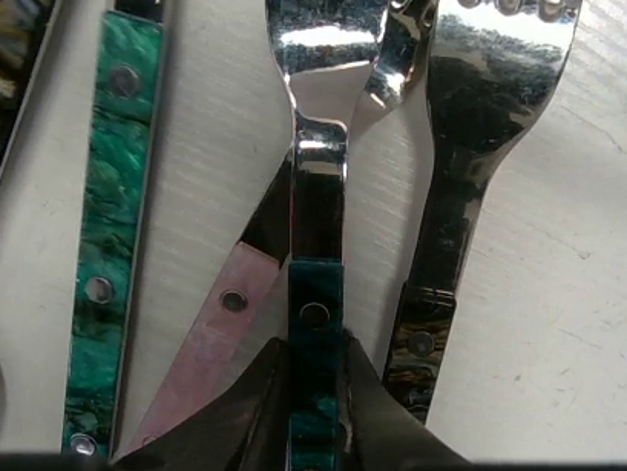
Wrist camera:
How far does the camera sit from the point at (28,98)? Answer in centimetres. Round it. 13 cm
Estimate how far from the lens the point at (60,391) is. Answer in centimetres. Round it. 15 cm
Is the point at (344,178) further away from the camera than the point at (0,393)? No
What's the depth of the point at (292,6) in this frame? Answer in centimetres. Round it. 11 cm
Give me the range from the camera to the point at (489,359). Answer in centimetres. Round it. 14 cm
